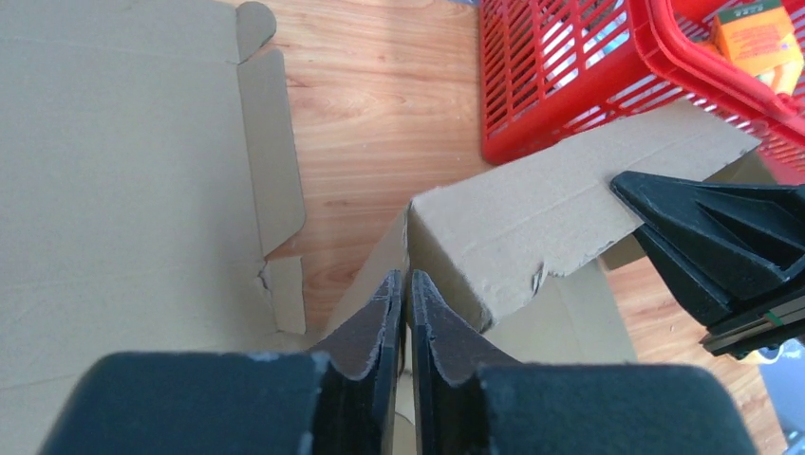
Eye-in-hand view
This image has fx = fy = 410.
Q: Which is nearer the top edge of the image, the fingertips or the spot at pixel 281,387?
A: the fingertips
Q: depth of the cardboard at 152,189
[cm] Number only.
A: 31.2
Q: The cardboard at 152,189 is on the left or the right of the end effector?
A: left
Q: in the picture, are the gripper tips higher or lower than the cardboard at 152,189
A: lower
